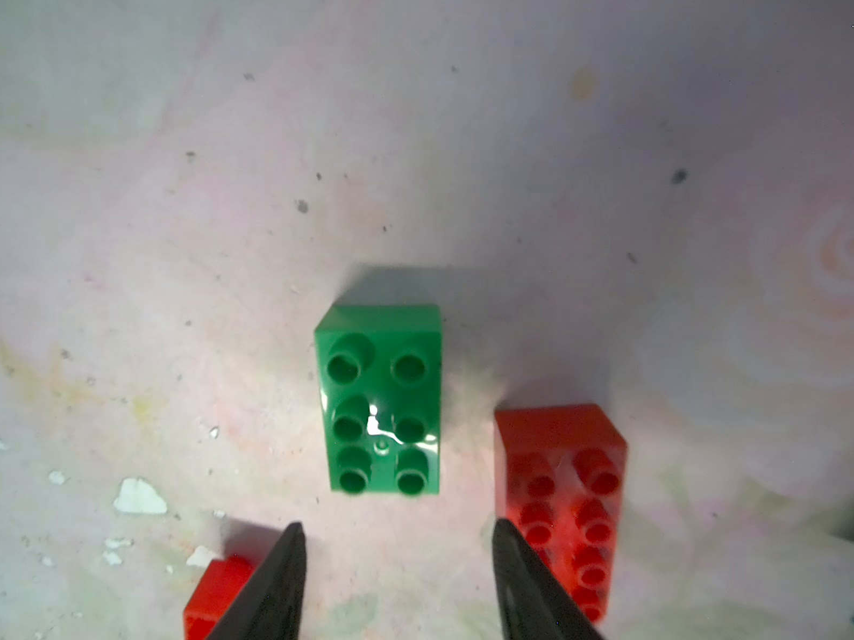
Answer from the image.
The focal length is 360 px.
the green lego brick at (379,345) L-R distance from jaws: left 0.003 m
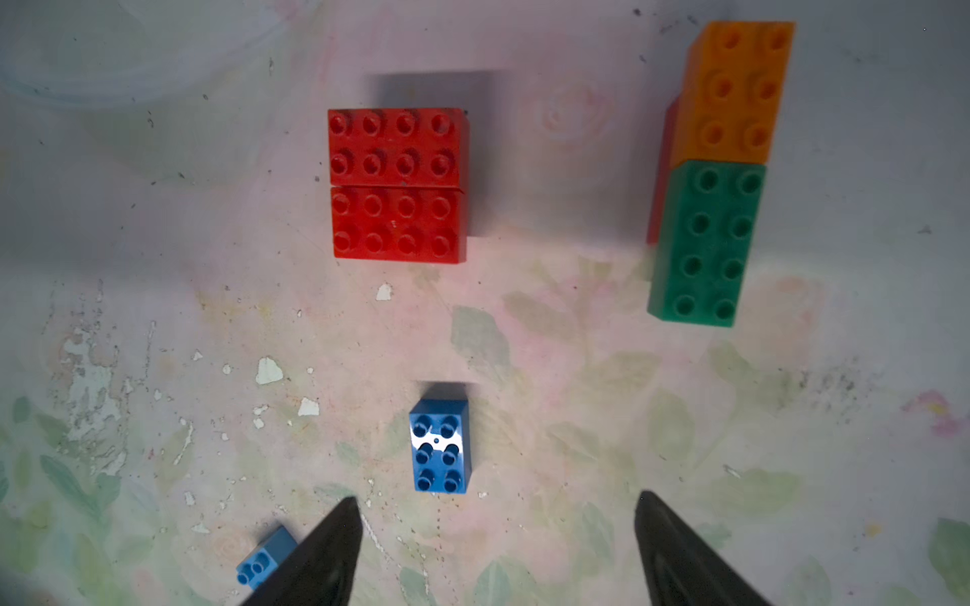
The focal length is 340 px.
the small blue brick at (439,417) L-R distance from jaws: left 0.030 m
